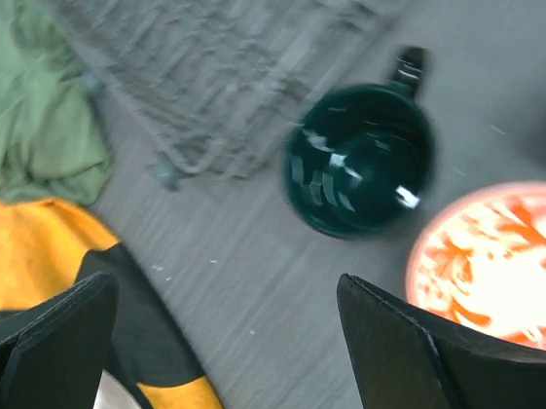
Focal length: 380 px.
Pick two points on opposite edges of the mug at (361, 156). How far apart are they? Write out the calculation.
Physical size ≈ 8.5 cm
Endpoints: (290, 200), (426, 118)
Size in the image = sqrt((426 - 290)^2 + (200 - 118)^2) = 159 px
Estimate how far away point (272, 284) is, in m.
0.33
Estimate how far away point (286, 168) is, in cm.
23.4
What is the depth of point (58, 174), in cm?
42.3
